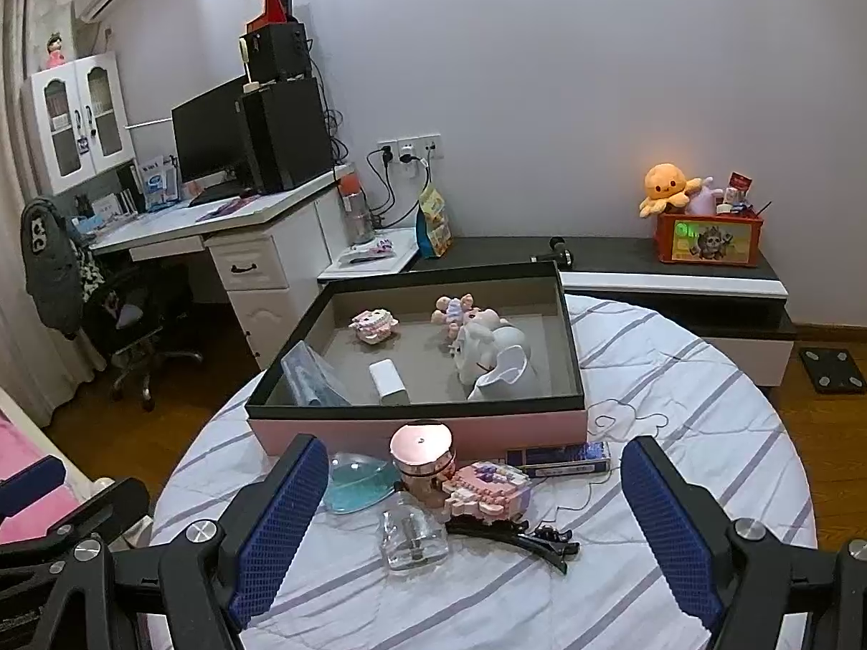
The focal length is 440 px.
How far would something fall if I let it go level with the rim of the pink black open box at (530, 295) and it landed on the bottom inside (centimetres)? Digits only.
5.0
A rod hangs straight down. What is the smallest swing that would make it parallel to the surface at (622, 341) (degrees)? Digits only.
90
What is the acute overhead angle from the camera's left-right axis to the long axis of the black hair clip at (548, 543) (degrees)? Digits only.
32
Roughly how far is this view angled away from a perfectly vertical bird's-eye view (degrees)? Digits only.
59
